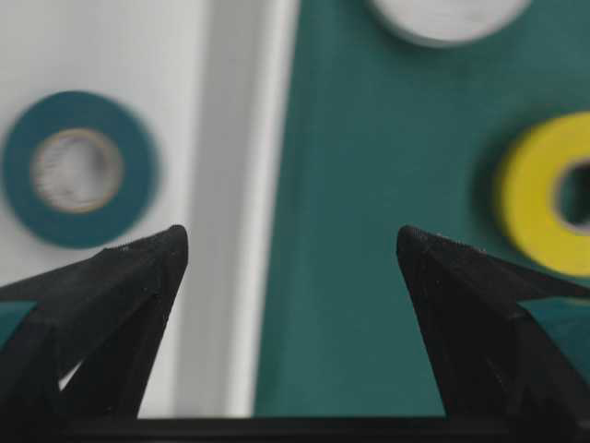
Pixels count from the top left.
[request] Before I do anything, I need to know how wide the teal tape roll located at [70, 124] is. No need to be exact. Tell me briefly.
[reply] 7 cm wide.
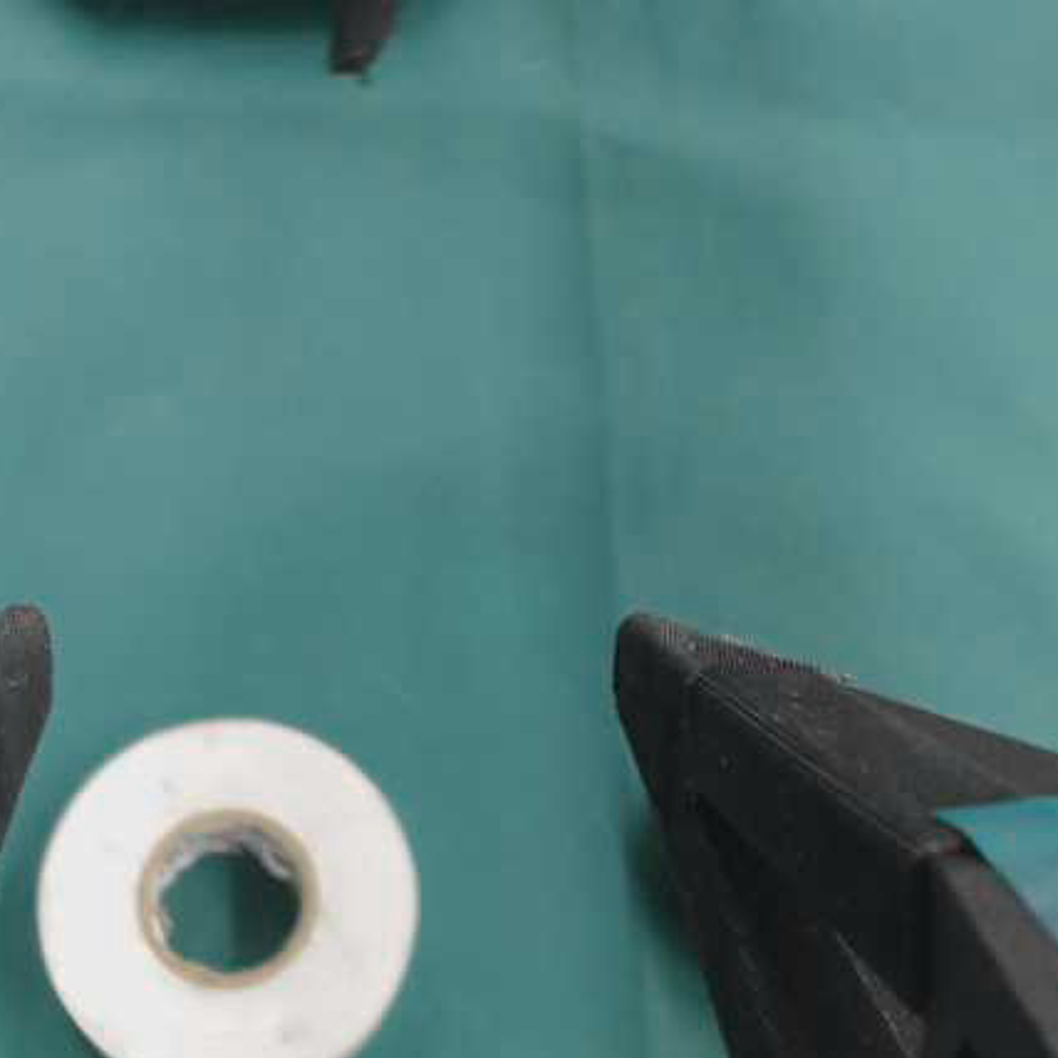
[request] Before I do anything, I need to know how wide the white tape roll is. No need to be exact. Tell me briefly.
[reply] 8 cm wide.
